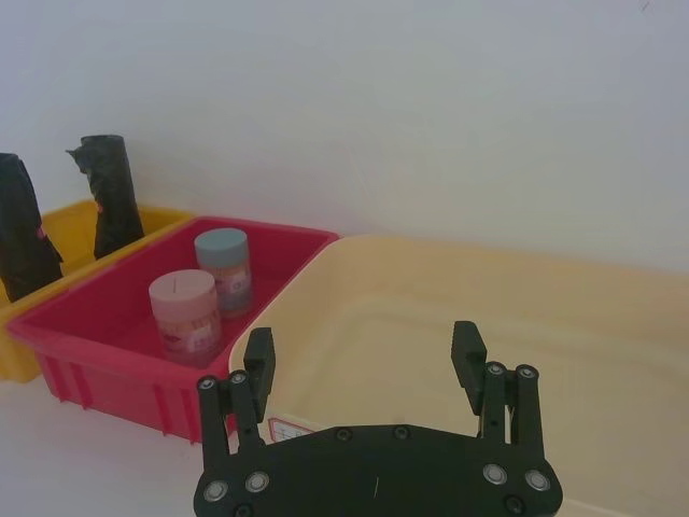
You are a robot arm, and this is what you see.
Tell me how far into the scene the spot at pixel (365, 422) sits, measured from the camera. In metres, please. Roughly 0.326 metres from the viewpoint.
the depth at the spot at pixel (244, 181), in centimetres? About 47.7 centimetres.
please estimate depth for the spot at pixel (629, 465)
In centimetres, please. I'd say 28.2 centimetres.
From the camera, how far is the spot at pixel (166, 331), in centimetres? That's 32.1 centimetres.
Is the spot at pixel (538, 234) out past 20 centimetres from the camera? Yes
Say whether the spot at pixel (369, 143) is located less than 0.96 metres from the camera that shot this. Yes
